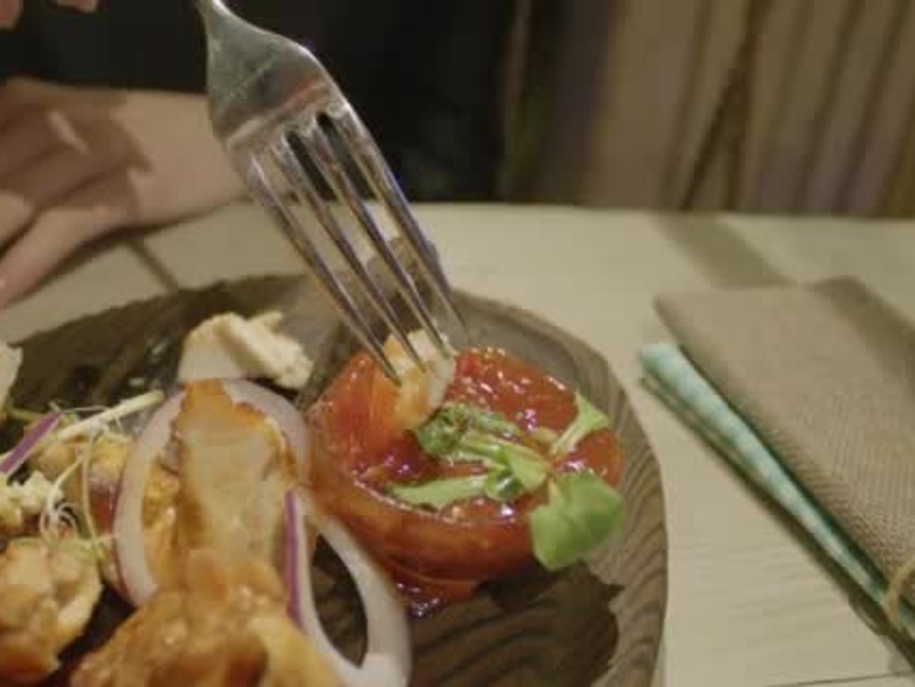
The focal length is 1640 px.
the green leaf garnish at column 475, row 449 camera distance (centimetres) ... 39.4
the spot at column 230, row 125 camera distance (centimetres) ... 43.6
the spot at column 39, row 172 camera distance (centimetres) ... 57.7
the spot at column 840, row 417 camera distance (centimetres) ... 45.0
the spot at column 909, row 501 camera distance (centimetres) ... 41.9
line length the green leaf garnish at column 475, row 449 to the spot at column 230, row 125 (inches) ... 4.4
